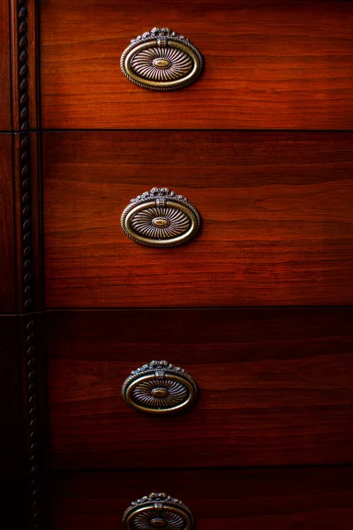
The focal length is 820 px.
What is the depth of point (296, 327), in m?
0.783
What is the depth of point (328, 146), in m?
0.764
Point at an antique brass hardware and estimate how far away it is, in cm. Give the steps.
Location: (161, 60)
Opposite edges: (121, 58), (202, 62)
Span in pixels = sqrt((202 - 121)^2 + (62 - 58)^2) = 81 px
Physical span ≈ 7.4 cm
Depth = focal length * physical span / span in pixels = 820 * 7.4 / 81 = 74.9 cm
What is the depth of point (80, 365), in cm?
78.0
